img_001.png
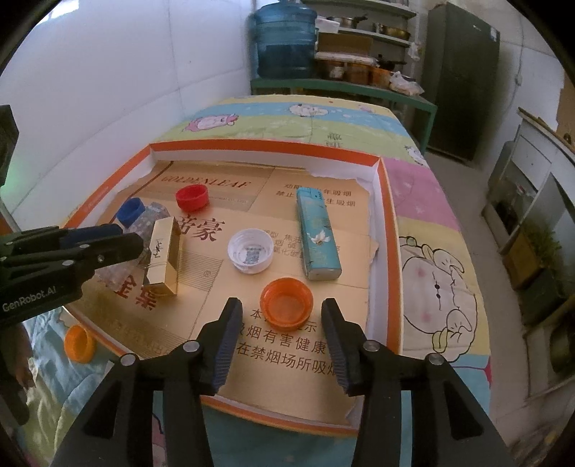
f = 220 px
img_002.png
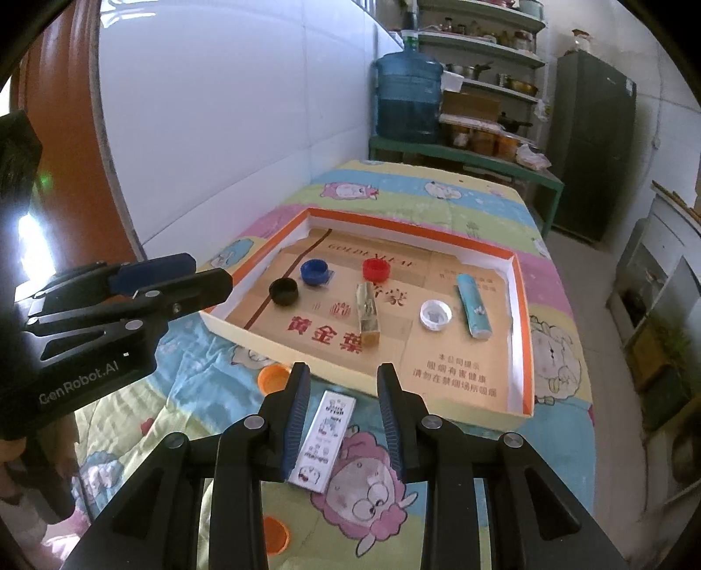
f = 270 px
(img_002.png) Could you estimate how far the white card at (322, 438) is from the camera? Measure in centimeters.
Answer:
16.9 cm
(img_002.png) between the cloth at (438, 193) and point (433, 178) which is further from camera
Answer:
point (433, 178)
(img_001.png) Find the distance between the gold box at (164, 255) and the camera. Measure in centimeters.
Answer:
13.4 cm
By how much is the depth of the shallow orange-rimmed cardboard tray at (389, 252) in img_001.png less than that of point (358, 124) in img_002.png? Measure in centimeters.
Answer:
64.8 cm
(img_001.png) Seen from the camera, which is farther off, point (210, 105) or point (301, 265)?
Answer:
point (210, 105)
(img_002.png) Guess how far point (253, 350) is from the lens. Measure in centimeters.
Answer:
22.8 cm
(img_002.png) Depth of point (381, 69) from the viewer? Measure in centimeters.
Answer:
74.5 cm
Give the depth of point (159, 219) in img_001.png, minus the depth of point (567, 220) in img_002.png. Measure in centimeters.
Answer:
-130.5 cm
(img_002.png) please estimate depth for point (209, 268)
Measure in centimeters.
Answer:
32.7 cm
